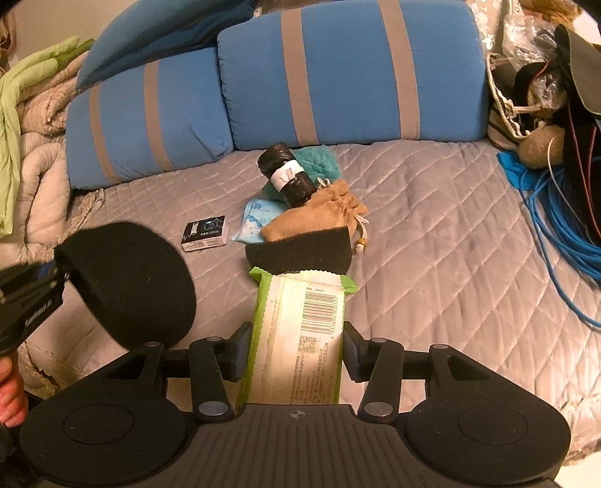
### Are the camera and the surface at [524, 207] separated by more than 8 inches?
yes

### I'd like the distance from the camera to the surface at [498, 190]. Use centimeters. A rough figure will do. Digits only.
36

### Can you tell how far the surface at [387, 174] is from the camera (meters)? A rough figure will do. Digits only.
0.43

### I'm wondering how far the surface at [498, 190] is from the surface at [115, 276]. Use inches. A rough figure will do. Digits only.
20

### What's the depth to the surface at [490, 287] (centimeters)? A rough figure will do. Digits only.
26

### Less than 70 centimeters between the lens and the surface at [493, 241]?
yes

